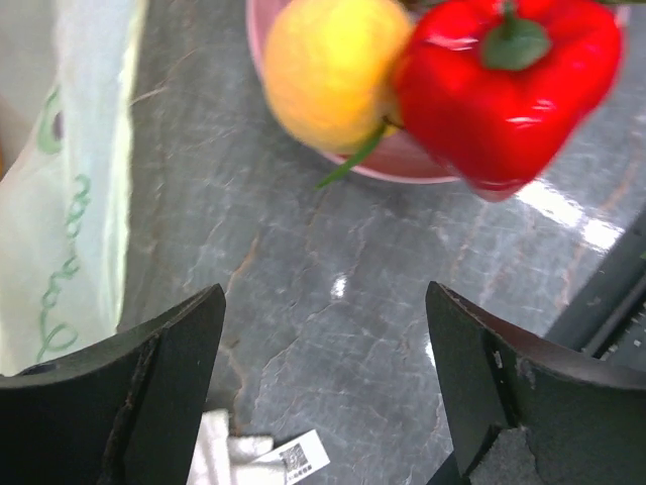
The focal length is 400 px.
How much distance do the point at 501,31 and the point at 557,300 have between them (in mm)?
170

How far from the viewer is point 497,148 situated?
0.131 m

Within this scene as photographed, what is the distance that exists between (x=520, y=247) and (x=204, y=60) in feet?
0.770

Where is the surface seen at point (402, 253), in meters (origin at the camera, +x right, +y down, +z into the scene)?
(0.046, 0.006, 0.249)

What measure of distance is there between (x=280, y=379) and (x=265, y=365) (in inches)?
0.53

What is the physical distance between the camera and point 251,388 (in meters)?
0.268

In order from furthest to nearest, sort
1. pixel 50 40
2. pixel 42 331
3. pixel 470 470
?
1. pixel 50 40
2. pixel 42 331
3. pixel 470 470

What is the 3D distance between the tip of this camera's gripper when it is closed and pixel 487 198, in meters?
0.085

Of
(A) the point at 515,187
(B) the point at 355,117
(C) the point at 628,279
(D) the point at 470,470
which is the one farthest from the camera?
(C) the point at 628,279

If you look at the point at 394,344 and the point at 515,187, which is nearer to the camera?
the point at 515,187

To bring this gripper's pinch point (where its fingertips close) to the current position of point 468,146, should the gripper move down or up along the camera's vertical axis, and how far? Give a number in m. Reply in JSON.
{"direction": "up", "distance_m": 0.053}

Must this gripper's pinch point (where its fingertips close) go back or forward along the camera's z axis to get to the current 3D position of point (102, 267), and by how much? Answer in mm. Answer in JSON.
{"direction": "forward", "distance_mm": 32}

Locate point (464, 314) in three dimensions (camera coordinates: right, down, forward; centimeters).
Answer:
(3.7, 1.9, 10.9)

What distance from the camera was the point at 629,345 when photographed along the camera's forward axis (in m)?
0.233

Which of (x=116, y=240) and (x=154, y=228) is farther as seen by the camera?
(x=154, y=228)

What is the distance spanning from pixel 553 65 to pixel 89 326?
0.221m

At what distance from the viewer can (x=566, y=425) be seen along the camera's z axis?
62 millimetres

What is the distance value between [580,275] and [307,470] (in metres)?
0.214

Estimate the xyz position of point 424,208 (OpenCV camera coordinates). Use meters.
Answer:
(0.059, -0.022, 0.246)

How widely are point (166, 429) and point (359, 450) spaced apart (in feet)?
0.651

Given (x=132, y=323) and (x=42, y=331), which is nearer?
(x=42, y=331)

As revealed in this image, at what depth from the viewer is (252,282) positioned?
264 mm

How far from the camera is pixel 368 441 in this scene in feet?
0.850

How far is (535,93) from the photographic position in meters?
0.124

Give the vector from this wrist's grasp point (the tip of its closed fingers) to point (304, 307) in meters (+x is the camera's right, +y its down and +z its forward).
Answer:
(-0.014, 0.023, 0.111)

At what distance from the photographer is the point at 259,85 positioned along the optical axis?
25.6cm

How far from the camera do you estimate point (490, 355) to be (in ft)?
0.297
